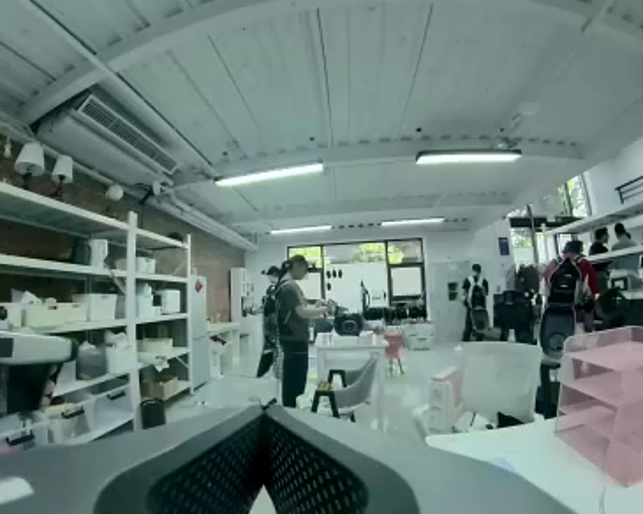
[request] What's the camera's distance to the spot at pixel (337, 323)? Roughly is fine.
[reply] 2.5 m
[request] How far off is the spot at pixel (32, 233) from the spot at pixel (173, 226)? Roughly is fine.
[reply] 2.4 m
[request] How far does the camera sit from the spot at pixel (295, 85)? Roughly is fine.
[reply] 2.0 m
[request] I'd like the distance from the camera to the spot at pixel (147, 169). Roughly is fine.
[reply] 2.4 m
[request] Tell me how far into the scene the spot at pixel (446, 205) sits, measured from the camera. Roughly is fine.
[reply] 4.7 m
[request] What's the camera's distance to the spot at pixel (133, 62)? Roughly is fine.
[reply] 1.2 m
